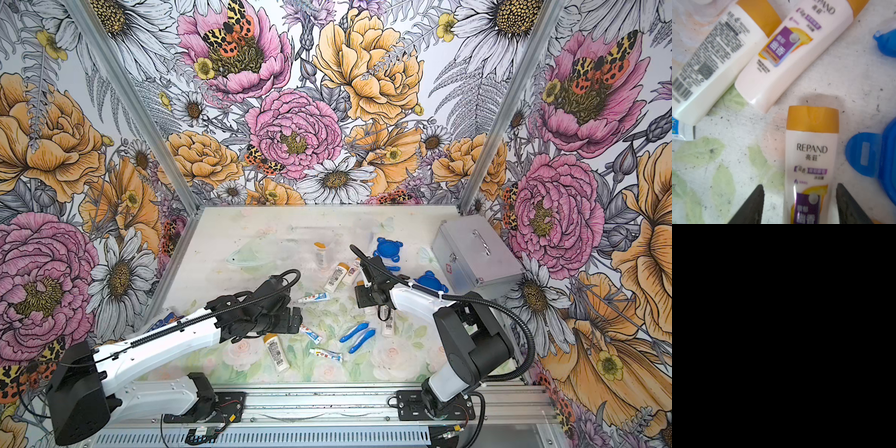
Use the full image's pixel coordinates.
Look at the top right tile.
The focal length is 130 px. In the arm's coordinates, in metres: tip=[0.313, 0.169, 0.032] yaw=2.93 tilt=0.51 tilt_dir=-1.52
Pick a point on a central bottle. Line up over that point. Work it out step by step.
Central bottle: pixel (812, 152)
Spot straight below the gripper: (800, 189)
Offset right in the image ≈ 0.009 m
Offset up in the image ≈ 0.026 m
Image right, in the arm's axes = (cos(yaw), sin(yaw)) = (cos(2.93), sin(2.93)) = (-0.978, 0.210)
Image up, in the arm's axes = (-sin(yaw), cos(yaw)) = (-0.210, -0.978)
Move = offset right × image right + offset up × image up = 0.009 × (-0.978, 0.210) + 0.026 × (-0.210, -0.978) = (-0.014, -0.024) m
New position = tip + move = (0.313, 0.169) + (-0.014, -0.024) = (0.299, 0.145) m
Length of the move = √((-0.014)² + (-0.024)²) = 0.028 m
Lined up already (within 0.02 m)? 0.028 ≥ 0.02, so no
